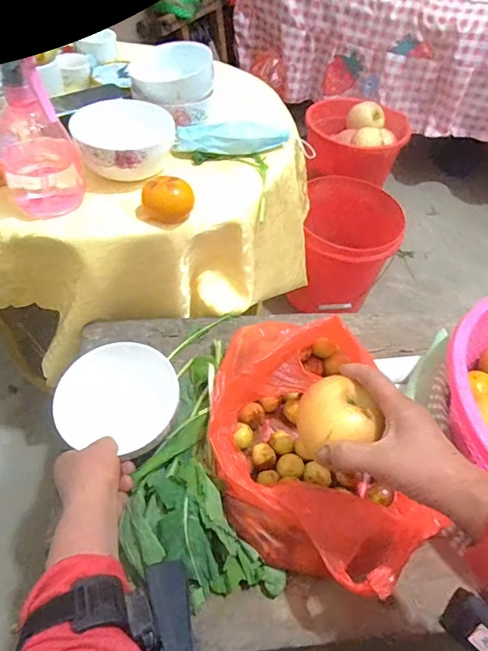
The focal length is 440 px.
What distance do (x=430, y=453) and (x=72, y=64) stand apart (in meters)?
0.744

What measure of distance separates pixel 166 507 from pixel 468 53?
4.382 ft

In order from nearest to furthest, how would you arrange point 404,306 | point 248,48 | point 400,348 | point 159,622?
1. point 159,622
2. point 400,348
3. point 404,306
4. point 248,48

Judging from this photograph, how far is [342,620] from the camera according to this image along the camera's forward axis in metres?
0.410

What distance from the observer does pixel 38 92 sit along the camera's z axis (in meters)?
0.422

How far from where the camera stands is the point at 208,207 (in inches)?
22.24

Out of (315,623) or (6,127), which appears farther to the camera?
(6,127)

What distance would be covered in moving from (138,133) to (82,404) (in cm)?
37.4

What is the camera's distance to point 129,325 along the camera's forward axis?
0.603 metres

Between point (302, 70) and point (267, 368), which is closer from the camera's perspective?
point (267, 368)

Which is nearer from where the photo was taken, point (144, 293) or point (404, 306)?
point (144, 293)

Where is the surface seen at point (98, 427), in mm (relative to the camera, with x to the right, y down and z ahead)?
(-149, 105, 451)

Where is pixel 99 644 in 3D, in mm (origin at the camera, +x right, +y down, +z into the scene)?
(-85, 187, 258)

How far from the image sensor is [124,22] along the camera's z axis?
1.183 metres

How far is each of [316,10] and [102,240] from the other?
1131 mm

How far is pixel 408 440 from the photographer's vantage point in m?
0.327

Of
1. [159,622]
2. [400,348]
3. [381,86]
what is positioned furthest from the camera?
[381,86]

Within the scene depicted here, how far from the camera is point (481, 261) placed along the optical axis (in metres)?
1.246

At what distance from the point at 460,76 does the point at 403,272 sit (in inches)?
22.13

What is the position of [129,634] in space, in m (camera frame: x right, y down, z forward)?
(-0.072, 0.196, 0.279)

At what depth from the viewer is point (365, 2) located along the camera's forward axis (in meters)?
1.183

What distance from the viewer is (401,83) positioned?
50.17 inches

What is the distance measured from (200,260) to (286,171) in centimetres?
18.5
